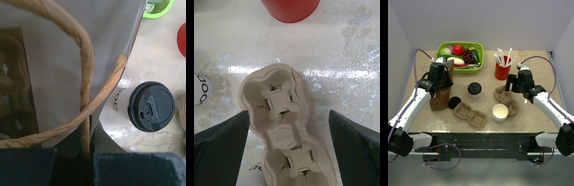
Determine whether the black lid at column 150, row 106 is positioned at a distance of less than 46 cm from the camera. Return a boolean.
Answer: True
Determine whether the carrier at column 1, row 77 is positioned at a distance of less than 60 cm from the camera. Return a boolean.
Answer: True
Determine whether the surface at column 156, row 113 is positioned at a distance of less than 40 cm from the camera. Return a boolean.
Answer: True
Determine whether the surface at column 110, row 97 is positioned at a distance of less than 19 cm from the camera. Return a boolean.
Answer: False
